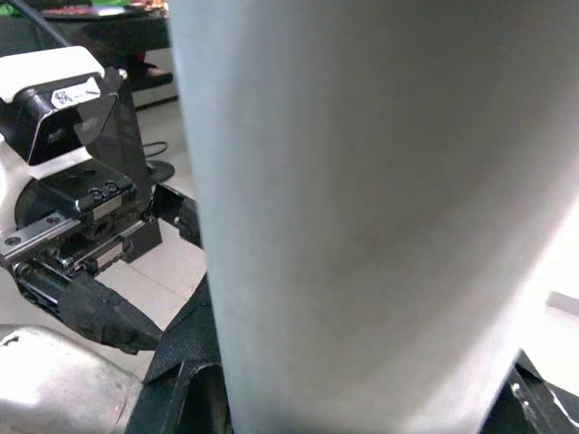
- Distance from the leg near x=363, y=198 to the point at x=346, y=67? Give it in meters.
- 0.018 m
- Find the distance between the leg near x=363, y=198 and the camera. Give it in meters.
- 0.054 m
- What's the depth of the point at x=465, y=219 in this frame? Give it in meters.
- 0.053 m
- Which object, the point at x=393, y=377 or the point at x=115, y=181, has more distance to the camera?
- The point at x=115, y=181
- I need to know which of the point at x=346, y=67 and the point at x=15, y=127 is farther from the camera.
- The point at x=15, y=127
- At what distance from the camera does the point at x=236, y=248 appear? Give it in meters.
- 0.061 m
